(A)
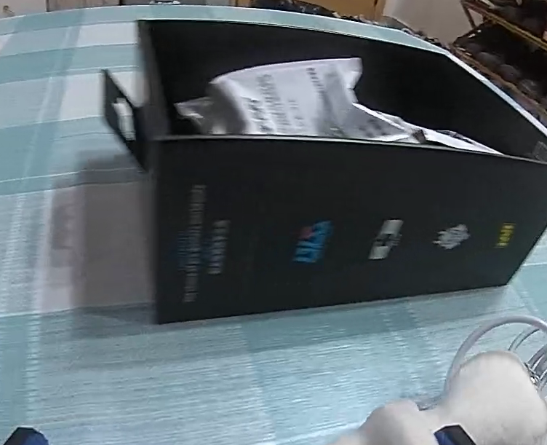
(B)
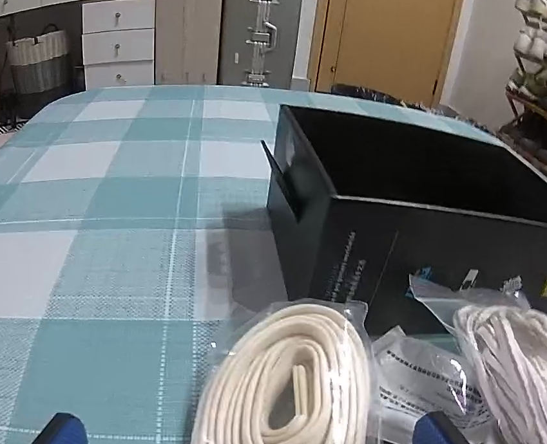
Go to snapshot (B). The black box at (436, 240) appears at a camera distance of 15.5 cm.
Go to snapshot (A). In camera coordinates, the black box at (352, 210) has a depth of 14.1 cm.
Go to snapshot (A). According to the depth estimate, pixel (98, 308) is 15.2 cm from the camera.
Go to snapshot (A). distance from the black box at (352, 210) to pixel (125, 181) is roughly 12.1 cm
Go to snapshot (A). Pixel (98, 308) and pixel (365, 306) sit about 10.5 cm from each other.
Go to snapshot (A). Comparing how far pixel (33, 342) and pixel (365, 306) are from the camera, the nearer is pixel (33, 342).
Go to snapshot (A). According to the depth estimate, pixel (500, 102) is 20.8 cm from the camera.
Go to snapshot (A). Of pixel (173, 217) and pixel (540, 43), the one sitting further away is pixel (540, 43).
